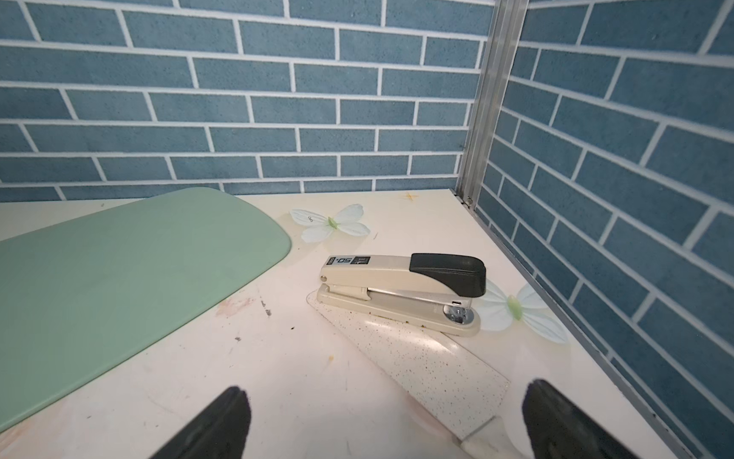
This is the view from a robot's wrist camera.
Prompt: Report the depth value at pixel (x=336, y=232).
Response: 38.0 cm, roughly.

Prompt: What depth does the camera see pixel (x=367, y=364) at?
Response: Looks like 23.2 cm.

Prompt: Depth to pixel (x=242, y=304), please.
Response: 27.5 cm, roughly.

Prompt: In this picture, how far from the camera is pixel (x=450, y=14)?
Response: That's 39.0 cm.

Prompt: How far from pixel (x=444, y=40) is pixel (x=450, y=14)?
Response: Close to 2.9 cm.

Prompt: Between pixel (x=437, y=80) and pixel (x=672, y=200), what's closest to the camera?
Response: Pixel (x=672, y=200).

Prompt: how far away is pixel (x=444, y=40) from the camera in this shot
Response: It's roughly 40.5 cm from the lens.

